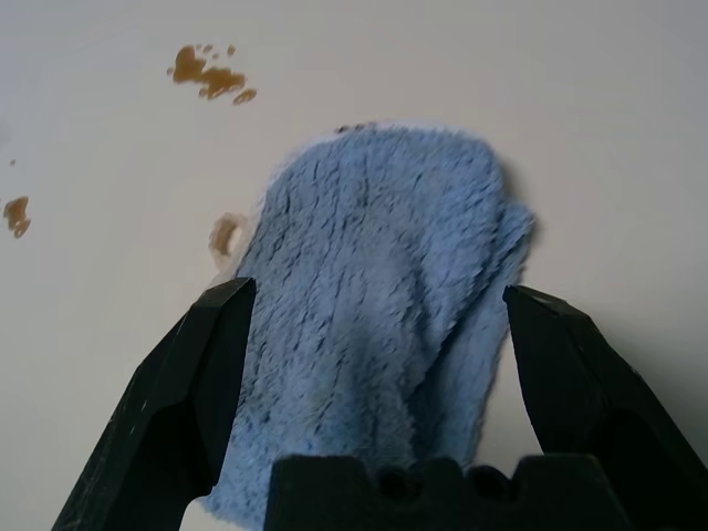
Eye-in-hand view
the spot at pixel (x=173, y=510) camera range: 7.5cm.
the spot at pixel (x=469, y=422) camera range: 16.5cm.
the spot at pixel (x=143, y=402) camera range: 7.3cm.
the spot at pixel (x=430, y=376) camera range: 17.3cm.
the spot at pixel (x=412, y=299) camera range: 16.8cm.
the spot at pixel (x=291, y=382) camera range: 17.4cm.
